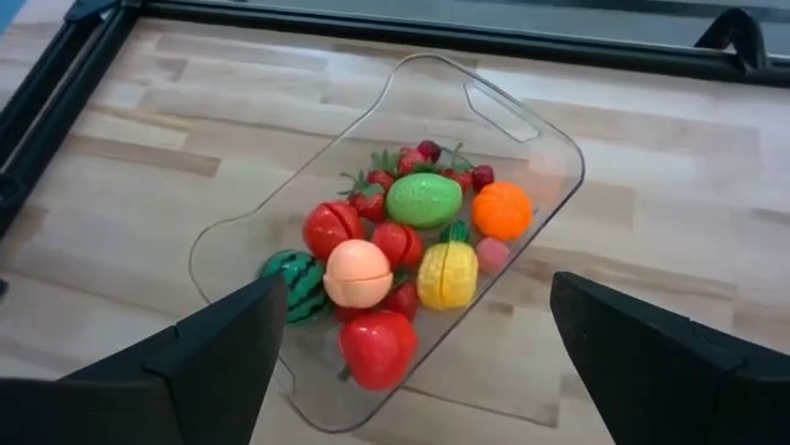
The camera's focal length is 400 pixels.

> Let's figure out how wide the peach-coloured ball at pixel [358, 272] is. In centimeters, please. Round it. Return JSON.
{"value_cm": 5}
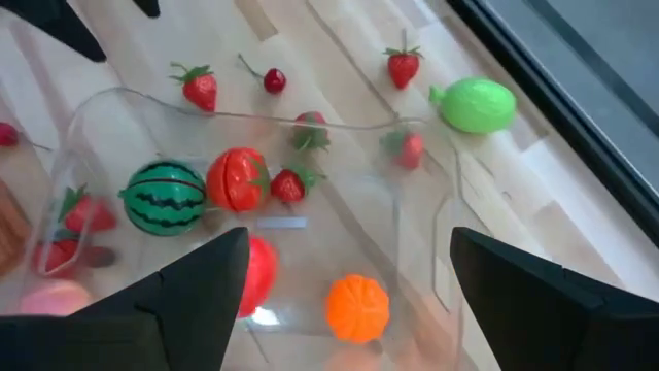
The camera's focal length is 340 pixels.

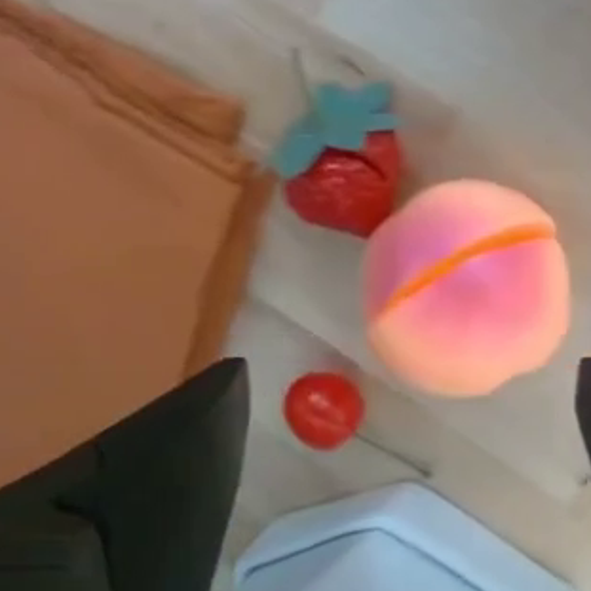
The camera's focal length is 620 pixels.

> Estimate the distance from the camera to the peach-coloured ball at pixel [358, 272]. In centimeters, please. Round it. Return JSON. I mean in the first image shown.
{"value_cm": 29}
